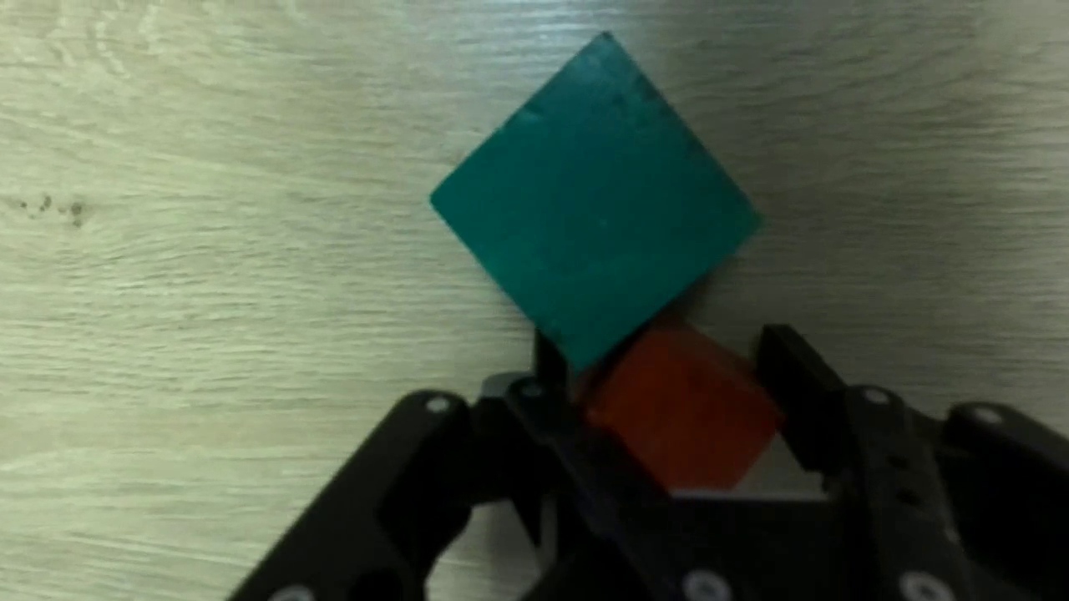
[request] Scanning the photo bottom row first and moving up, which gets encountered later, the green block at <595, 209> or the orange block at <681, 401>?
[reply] the green block
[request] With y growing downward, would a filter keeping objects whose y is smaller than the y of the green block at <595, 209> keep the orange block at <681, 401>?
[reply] no
